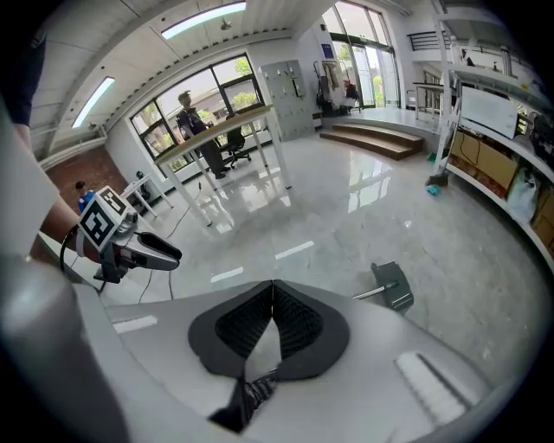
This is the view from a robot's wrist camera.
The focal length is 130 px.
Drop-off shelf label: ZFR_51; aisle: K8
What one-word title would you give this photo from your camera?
Workshop
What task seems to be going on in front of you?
It isn't clear what the exact task is, but grippers are being held out in a large, bright room while people are at tables in the background.
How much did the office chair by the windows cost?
Can't tell from the photo
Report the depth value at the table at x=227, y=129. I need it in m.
It's 0.75m away.
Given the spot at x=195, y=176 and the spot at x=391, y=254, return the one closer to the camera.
The spot at x=391, y=254 is closer to the camera.
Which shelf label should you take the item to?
ZFR_51
